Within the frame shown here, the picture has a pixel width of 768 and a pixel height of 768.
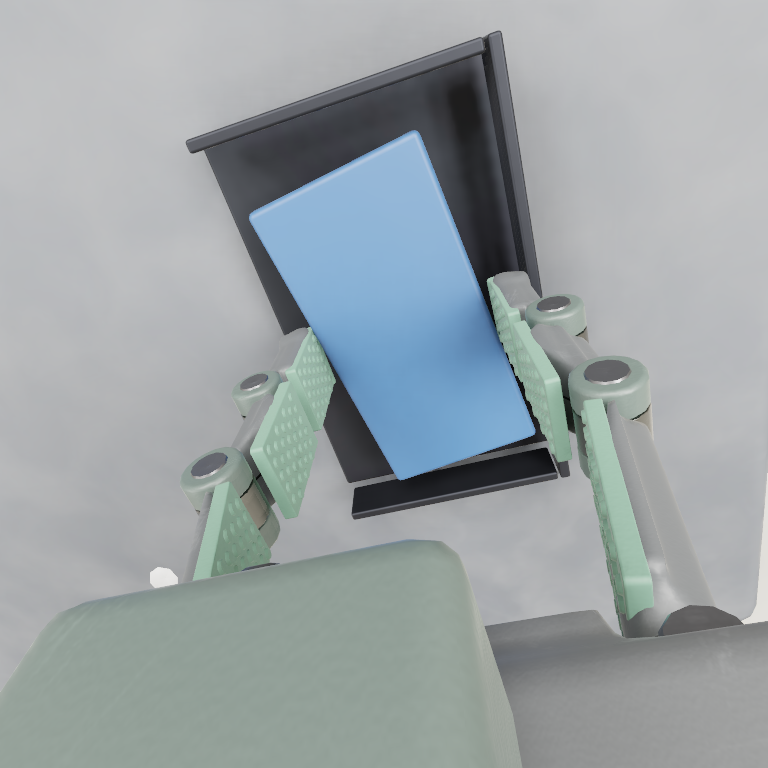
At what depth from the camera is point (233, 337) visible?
21.7 centimetres

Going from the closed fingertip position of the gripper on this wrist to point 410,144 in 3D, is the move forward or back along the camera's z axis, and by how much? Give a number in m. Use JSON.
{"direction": "back", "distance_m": 0.018}

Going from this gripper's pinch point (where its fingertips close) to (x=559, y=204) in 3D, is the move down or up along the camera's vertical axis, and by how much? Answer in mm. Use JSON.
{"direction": "up", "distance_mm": 56}

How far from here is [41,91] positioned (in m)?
0.173

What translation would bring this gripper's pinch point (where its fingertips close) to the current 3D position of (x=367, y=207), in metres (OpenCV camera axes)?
(-0.013, -0.047, -0.009)

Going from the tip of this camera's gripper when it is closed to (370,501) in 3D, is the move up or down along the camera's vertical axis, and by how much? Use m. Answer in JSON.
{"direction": "down", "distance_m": 0.061}

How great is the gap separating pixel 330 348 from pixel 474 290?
55mm

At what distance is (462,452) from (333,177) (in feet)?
0.374

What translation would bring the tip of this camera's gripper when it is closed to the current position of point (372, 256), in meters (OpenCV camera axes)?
(-0.012, -0.033, -0.001)

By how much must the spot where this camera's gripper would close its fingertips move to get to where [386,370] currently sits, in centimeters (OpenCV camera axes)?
(-0.7, 0.4, 1.9)

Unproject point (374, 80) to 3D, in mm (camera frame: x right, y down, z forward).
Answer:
(-3, -85, 144)

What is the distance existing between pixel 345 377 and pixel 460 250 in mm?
62

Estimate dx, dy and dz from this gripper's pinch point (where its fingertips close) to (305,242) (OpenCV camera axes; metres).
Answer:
(-0.034, -0.037, -0.003)

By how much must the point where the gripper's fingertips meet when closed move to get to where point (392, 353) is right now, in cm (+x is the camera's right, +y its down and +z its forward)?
(-0.5, -0.2, 1.6)

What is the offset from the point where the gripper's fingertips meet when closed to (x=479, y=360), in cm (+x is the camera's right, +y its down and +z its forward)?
(2.7, 0.0, 1.6)

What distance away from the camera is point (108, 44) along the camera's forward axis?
166mm

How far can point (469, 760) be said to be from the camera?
0.074 ft

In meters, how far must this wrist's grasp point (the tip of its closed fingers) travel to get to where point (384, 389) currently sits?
0.027

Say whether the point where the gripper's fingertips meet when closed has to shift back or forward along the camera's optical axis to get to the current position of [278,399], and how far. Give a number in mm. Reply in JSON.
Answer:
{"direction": "back", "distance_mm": 26}

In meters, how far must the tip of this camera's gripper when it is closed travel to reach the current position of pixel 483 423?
0.049
